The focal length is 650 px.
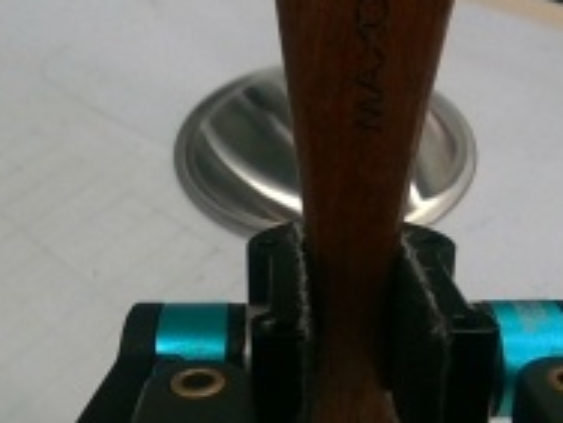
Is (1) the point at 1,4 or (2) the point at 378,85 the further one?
(1) the point at 1,4

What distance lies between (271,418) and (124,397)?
17 mm

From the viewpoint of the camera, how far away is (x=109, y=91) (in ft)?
1.224

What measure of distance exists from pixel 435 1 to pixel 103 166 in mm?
273

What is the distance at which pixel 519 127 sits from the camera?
332 millimetres

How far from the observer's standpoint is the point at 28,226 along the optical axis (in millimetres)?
294

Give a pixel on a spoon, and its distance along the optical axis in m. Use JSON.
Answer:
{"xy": [363, 121], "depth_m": 0.077}

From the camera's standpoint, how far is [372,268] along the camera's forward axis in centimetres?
8.9

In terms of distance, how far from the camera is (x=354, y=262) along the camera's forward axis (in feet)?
0.291

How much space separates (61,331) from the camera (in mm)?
249

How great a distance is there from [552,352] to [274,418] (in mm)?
34

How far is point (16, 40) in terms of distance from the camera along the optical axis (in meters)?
0.421

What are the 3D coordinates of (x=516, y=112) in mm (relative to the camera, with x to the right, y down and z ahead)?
(122, -51, 343)

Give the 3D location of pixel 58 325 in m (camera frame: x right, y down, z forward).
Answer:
(-0.087, 0.045, 0.251)

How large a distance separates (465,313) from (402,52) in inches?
1.20

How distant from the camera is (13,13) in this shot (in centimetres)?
44.9

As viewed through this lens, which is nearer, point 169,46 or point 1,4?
point 169,46

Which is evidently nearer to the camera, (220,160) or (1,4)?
(220,160)
